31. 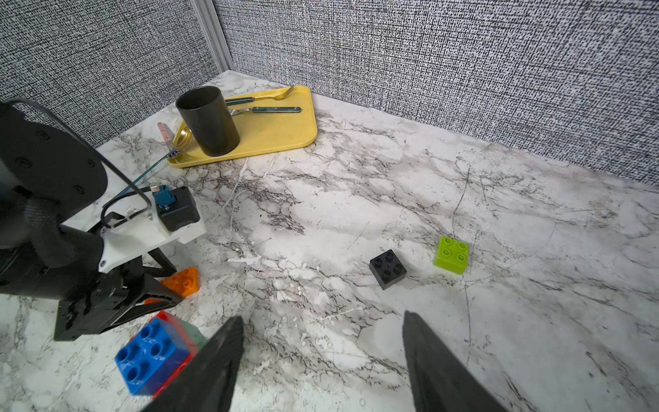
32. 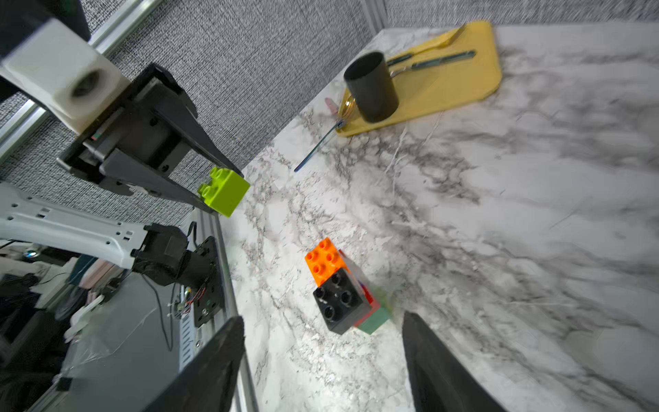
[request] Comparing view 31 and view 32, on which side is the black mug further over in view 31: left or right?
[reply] left
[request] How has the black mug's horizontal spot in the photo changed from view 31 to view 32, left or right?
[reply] right
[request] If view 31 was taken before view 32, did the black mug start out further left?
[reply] yes
